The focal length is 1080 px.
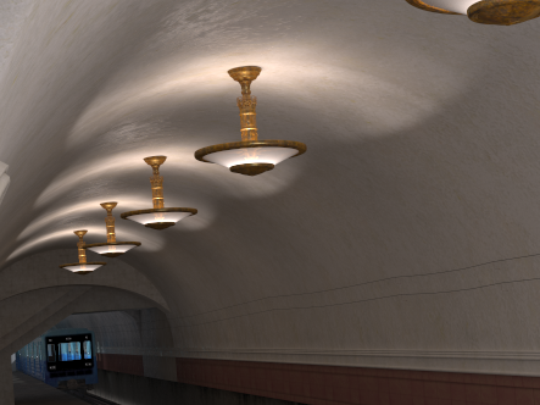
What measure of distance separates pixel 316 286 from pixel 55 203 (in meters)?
4.12

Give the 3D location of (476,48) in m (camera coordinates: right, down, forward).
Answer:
(1.59, -1.19, 8.35)

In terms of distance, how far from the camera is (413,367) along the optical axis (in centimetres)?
1357

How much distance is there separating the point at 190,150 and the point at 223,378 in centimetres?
1102

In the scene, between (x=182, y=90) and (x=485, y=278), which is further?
(x=485, y=278)

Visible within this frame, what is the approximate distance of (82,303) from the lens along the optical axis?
1205 inches

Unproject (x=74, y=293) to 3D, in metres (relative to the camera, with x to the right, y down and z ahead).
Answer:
(-5.28, 2.49, 29.79)

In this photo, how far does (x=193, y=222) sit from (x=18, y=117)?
14.3 meters

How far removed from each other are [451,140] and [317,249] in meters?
5.84

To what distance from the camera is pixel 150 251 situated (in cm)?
2500

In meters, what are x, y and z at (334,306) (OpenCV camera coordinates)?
(0.98, 1.58, 16.27)

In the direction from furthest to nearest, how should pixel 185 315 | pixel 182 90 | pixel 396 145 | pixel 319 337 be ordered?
1. pixel 185 315
2. pixel 319 337
3. pixel 396 145
4. pixel 182 90

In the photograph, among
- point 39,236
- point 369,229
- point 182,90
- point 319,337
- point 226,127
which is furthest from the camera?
point 39,236

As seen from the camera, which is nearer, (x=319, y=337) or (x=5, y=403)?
(x=319, y=337)

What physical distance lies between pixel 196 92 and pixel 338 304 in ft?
20.2

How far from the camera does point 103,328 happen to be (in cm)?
4364

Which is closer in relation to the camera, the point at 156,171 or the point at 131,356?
the point at 156,171

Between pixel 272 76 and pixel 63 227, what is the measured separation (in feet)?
42.3

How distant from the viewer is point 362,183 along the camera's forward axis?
41.5ft

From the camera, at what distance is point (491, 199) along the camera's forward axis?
1045cm

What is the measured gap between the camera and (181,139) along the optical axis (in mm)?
13272

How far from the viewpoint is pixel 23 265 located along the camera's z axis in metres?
27.9

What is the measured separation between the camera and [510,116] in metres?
9.08
